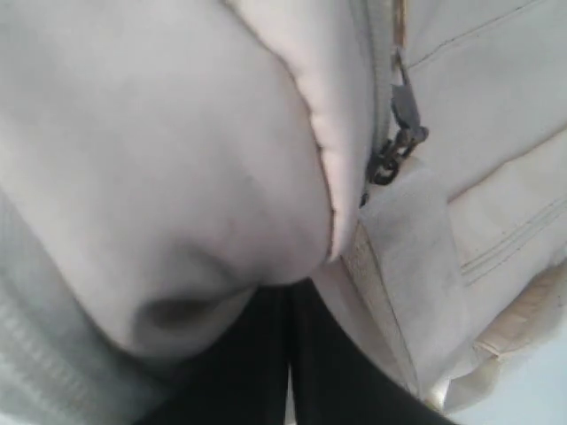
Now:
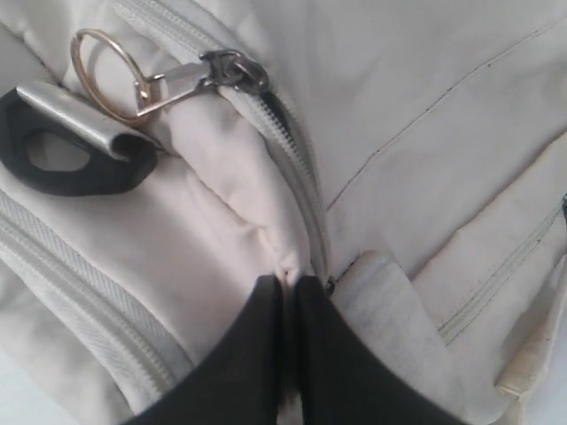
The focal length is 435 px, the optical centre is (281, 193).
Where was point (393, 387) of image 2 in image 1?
on the gripper
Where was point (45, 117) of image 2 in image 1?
out of view
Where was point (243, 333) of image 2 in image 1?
on the gripper
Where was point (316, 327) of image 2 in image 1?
on the gripper
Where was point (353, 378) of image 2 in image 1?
on the gripper
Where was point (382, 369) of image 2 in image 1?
on the gripper
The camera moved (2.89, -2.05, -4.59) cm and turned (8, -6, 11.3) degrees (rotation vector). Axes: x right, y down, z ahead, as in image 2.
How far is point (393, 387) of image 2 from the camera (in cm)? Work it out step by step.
Match in image 1: it moves with the camera, so can't triangulate
Depth ~ 6.9 cm
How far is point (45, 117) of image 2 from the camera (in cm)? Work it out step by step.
Match in image 1: out of view, so can't triangulate
Depth ~ 12.9 cm
